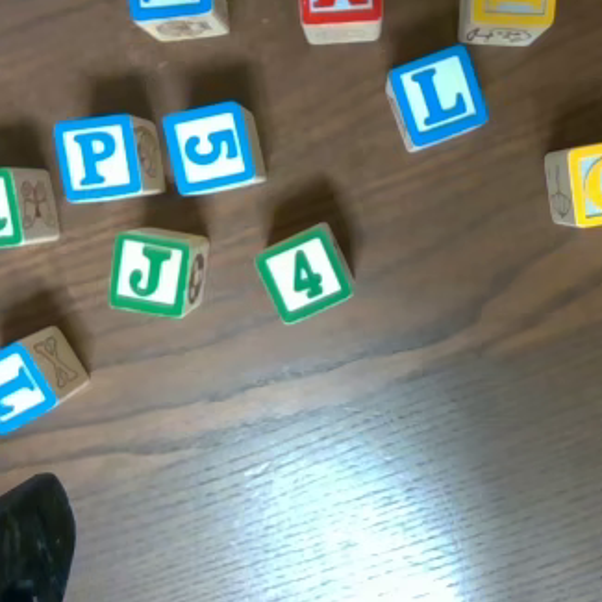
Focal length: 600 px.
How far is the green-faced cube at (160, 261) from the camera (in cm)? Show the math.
True span ≈ 3.3 cm
Edges: (152, 313), (165, 230)
Apparent span = √((165 - 152)² + (313 - 230)²) = 84 px
Distance = focal length × true span / apparent span = 600 × 3.3 / 84 = 23.6 cm
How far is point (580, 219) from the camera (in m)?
0.229
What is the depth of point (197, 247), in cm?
23.9
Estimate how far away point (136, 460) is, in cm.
27.8
